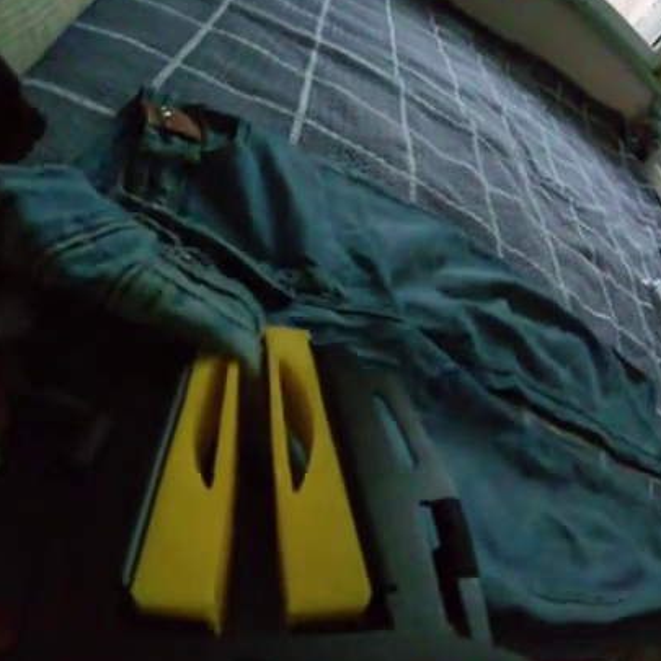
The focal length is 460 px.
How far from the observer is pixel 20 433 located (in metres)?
0.234

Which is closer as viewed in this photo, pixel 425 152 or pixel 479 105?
pixel 425 152

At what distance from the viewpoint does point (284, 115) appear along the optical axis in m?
0.588

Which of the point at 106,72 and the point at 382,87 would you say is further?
the point at 382,87

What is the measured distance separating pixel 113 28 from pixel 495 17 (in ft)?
5.975

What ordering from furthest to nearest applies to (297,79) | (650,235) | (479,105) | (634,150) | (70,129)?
1. (634,150)
2. (650,235)
3. (479,105)
4. (297,79)
5. (70,129)

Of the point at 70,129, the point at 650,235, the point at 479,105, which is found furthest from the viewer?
the point at 650,235

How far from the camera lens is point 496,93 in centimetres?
128.0

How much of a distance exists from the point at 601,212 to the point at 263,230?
1.255 metres

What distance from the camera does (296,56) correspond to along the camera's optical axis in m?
0.721

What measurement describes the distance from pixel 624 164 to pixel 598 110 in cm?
33.0

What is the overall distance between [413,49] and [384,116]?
20.76 inches

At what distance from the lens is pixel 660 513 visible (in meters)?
0.667

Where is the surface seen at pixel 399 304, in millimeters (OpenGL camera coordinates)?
(71, 27, -473)

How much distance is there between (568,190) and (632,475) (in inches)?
32.76

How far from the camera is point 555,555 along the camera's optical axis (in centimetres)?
45.7

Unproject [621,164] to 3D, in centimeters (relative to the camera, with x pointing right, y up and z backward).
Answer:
(134.8, 74.1, -182.1)

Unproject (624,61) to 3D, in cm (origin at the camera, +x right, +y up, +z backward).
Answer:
(143.9, 124.6, -174.2)

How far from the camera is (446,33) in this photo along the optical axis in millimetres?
1418

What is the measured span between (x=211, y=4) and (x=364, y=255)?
1.983 feet

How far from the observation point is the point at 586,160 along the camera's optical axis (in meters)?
1.498

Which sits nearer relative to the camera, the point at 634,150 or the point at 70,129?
the point at 70,129

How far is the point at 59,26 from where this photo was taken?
0.391 m
